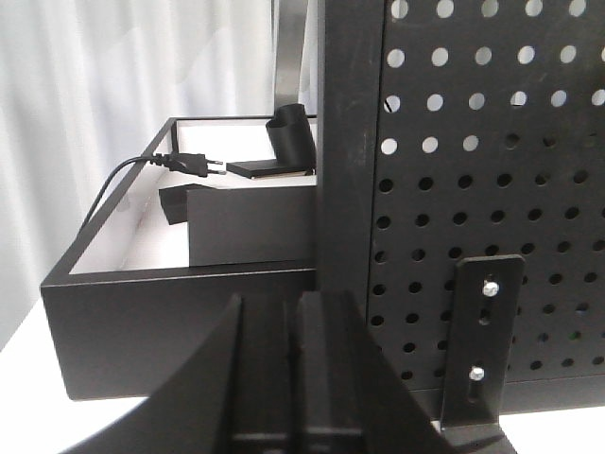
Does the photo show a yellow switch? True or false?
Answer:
False.
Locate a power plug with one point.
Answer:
column 188, row 164
